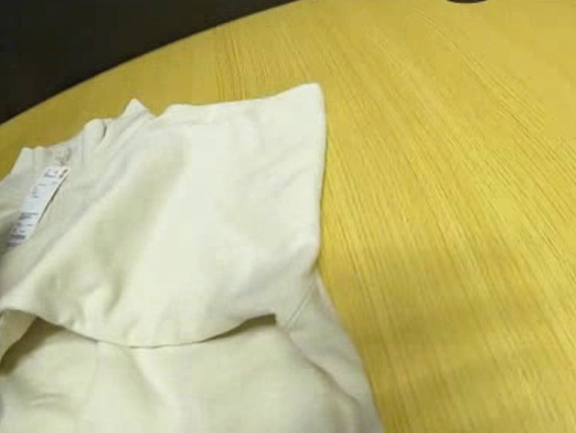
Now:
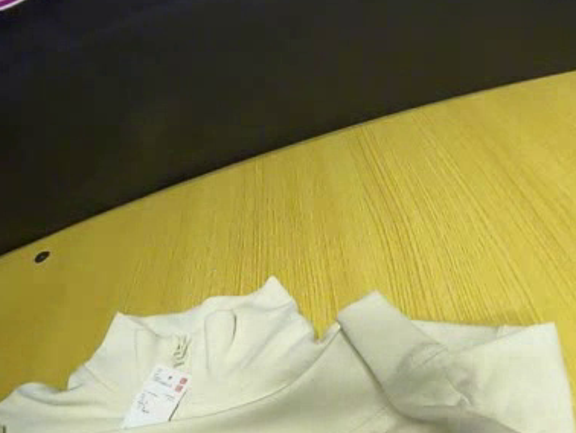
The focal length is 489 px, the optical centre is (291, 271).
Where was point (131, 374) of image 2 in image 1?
[30, 180]
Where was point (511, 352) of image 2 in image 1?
[278, 110]
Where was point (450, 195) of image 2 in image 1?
[274, 43]
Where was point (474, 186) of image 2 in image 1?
[294, 36]
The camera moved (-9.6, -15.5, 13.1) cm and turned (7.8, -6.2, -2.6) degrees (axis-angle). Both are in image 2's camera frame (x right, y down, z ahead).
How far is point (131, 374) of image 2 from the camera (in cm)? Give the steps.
In image 1: (30, 180)
Lens distortion: too large to triangulate
Depth by eye ≈ 38.0 cm
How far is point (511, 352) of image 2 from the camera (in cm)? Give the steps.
In image 1: (278, 110)
Lens distortion: too large to triangulate
Depth by eye ≈ 27.5 cm
